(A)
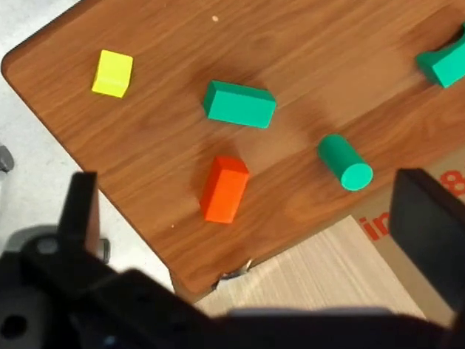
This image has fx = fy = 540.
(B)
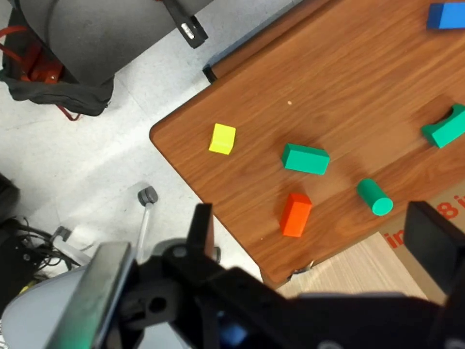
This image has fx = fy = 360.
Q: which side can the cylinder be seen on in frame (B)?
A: right
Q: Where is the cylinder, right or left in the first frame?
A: right
